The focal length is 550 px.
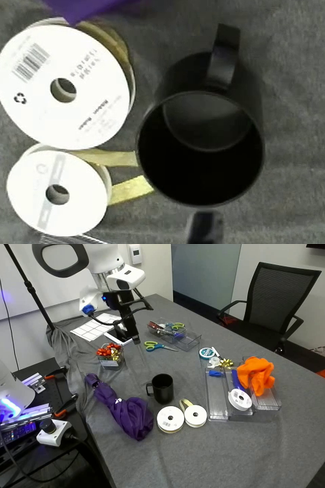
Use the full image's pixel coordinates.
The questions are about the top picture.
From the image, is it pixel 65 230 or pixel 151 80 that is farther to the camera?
pixel 65 230

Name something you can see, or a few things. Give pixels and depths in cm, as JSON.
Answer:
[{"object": "larger ribbon spool", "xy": [86, 110], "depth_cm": 45.0}, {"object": "smaller spool", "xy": [83, 198], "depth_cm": 48.4}]

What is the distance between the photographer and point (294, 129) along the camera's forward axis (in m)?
0.441

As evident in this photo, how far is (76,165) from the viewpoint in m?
0.472

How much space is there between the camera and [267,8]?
15.98 inches

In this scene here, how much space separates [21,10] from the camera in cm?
44.4

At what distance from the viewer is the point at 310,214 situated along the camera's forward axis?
472mm

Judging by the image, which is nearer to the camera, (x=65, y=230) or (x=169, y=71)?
(x=169, y=71)

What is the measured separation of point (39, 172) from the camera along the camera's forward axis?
481 millimetres

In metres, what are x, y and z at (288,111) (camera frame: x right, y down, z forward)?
(0.102, -0.009, 0.435)

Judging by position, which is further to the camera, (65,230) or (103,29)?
(65,230)

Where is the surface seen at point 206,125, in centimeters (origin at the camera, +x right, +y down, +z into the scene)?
(3.4, 0.2, 41.8)

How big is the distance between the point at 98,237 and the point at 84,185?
0.065m

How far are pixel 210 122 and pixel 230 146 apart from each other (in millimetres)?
24

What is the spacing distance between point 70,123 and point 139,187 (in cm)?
8.0

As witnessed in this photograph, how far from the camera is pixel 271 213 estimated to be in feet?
1.569

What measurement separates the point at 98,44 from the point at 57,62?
3.5 centimetres

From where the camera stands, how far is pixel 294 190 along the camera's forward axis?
0.464 m
